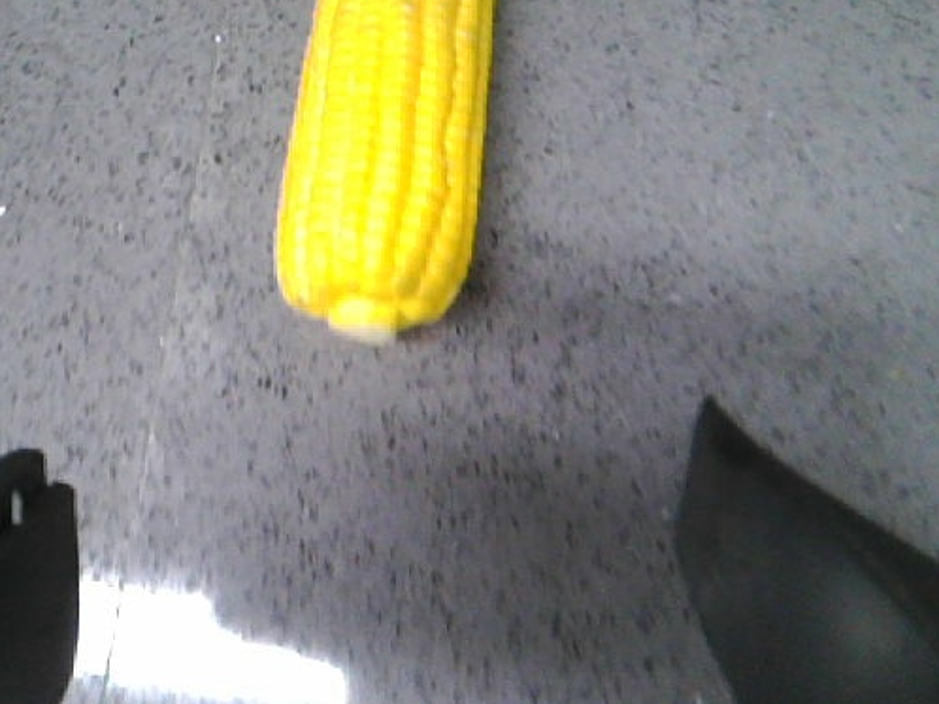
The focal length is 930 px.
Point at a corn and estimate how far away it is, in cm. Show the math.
Pixel: (383, 165)
Endpoints: (304, 67), (485, 90)
Span in the image = √((485 - 304)² + (90 - 67)²) = 182 px
Actual span ≈ 4.8 cm
Depth = focal length · actual span / span in the image = 930 · 4.8 / 182 = 24.5 cm
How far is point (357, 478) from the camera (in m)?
0.25
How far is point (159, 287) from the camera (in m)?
0.27
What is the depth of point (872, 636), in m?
0.08
